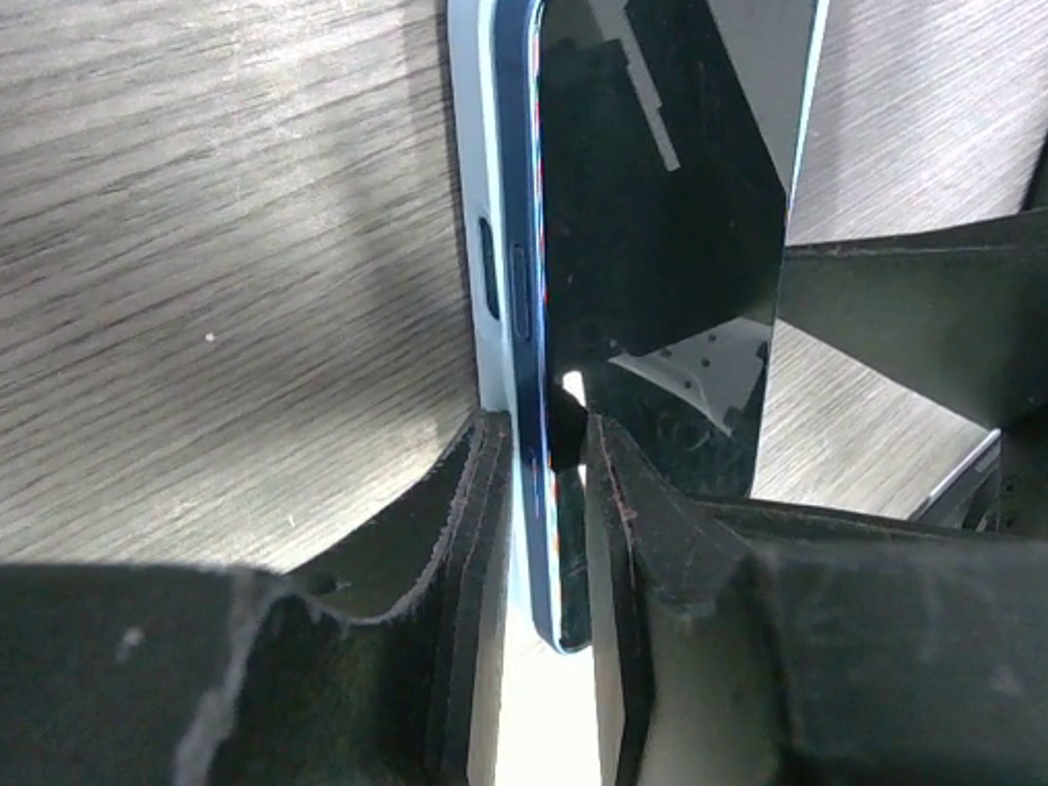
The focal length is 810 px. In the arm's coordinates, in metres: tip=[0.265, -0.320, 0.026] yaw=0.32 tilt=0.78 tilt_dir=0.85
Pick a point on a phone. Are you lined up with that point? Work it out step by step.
Phone: at (636, 40)
Where the gripper would land if lowered straight down: (544, 427)
Error right in the image ~ 0.014 m
Error up in the image ~ 0.068 m
Image right, in the arm's axes = (cos(yaw), sin(yaw)) = (cos(0.32), sin(0.32)) = (0.949, 0.315)
Image up, in the arm's axes = (-sin(yaw), cos(yaw)) = (-0.315, 0.949)
Move = error right * image right + error up * image up = 0.014 * (0.949, 0.315) + 0.068 * (-0.315, 0.949) = (-0.008, 0.069) m
Goal = tip + move = (0.265, -0.320) + (-0.008, 0.069) = (0.257, -0.251) m
Length of the move = sqrt((-0.008)**2 + 0.069**2) = 0.069 m
Lined up (within 0.02 m)? 0.069 >= 0.02, so no
